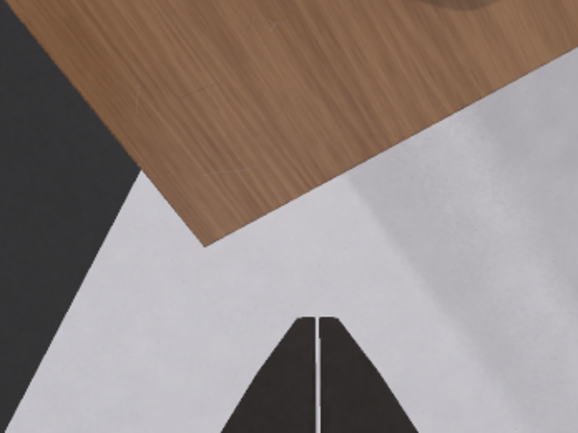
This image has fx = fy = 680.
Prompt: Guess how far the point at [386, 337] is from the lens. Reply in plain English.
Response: I'd say 1.58 m.

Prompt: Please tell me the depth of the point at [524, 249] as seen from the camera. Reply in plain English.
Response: Estimated at 1.44 m.

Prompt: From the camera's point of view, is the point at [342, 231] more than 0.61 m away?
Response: Yes.

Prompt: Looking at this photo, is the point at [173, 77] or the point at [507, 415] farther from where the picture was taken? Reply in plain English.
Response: The point at [507, 415] is further away.

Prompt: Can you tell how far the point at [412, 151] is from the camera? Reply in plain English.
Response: The depth is 1.34 m.

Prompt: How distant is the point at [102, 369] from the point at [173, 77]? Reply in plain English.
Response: Straight line: 1.47 m.

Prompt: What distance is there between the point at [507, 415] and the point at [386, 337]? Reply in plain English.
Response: Around 0.40 m.

